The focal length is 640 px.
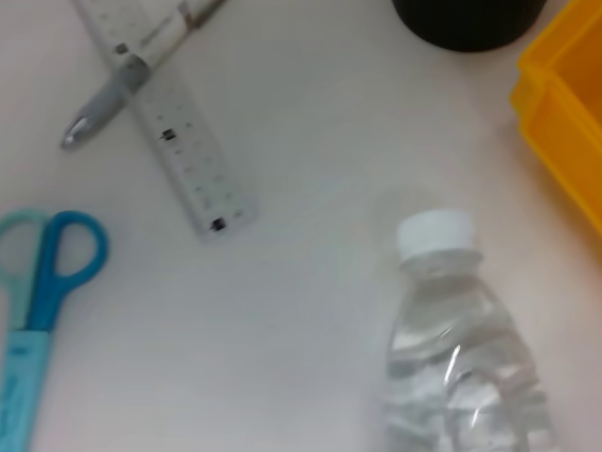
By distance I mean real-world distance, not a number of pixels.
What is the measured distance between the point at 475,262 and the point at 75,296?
0.569ft

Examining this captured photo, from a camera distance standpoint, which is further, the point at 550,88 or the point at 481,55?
the point at 481,55

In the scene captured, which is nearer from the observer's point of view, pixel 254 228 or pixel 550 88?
pixel 550 88

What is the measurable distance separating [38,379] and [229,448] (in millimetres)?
85

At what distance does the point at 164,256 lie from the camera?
0.289 metres

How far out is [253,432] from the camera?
263 mm

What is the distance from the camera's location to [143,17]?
1.076 feet

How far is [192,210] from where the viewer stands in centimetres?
29.6

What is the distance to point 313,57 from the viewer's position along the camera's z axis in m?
0.323

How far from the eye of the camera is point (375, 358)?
0.894 feet

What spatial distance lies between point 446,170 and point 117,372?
17.3 cm

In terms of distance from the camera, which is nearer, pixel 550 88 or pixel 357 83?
pixel 550 88

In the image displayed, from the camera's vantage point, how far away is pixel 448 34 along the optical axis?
314 mm

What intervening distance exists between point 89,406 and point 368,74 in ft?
0.653

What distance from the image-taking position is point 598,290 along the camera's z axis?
28.1 centimetres

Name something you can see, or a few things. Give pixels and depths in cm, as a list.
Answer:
- pen [147, 57]: 31.5 cm
- ruler [170, 133]: 30.6 cm
- blue scissors [28, 324]: 27.6 cm

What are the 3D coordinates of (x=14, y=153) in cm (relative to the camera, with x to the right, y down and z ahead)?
(-13.4, -3.4, 30.6)

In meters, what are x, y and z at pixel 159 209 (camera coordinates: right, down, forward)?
(-0.065, -0.008, 0.296)
